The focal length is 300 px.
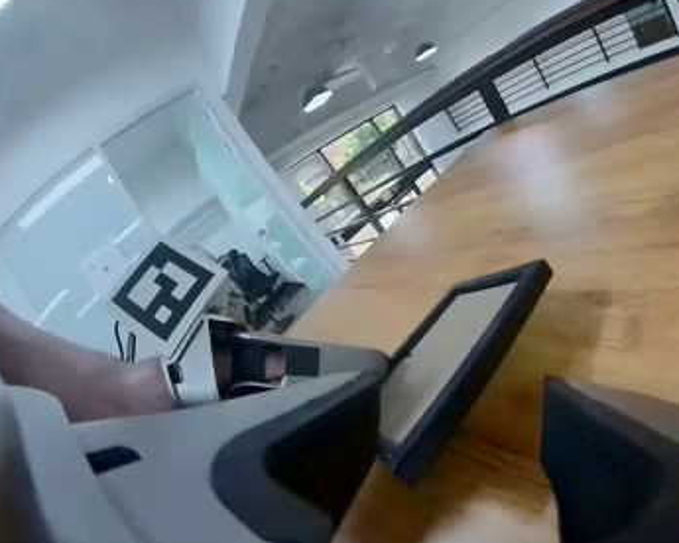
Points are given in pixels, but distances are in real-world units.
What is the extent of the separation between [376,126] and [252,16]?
13.598 feet

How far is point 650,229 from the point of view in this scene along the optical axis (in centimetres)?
14.0

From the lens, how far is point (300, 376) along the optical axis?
0.641 feet

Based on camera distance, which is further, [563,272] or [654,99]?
[654,99]

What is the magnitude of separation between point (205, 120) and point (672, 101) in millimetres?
3042

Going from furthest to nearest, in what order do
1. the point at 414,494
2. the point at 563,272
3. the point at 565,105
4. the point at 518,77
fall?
the point at 518,77, the point at 565,105, the point at 563,272, the point at 414,494

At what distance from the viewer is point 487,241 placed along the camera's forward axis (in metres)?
0.318

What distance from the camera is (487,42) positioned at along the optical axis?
4.176 metres

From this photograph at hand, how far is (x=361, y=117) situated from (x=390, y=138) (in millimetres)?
4190

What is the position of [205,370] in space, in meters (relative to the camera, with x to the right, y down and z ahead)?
(-0.078, 0.056, 0.176)

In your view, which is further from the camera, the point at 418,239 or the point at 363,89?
the point at 363,89

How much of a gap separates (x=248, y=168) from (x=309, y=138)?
264.6 centimetres

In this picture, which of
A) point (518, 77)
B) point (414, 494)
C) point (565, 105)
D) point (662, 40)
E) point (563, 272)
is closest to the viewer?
point (414, 494)

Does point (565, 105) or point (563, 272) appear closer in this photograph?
point (563, 272)

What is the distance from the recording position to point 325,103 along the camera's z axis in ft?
15.019

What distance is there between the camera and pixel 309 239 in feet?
8.899

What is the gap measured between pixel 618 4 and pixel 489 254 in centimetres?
81.2

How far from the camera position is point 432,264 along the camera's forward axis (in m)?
0.378

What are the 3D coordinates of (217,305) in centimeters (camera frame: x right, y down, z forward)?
(-7.9, 2.2, 20.3)

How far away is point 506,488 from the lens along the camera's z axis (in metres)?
0.122

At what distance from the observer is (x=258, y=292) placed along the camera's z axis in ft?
14.952

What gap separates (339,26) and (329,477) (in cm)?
534.3

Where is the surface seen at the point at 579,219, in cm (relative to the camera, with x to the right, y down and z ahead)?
(22.3, -4.7, 21.6)
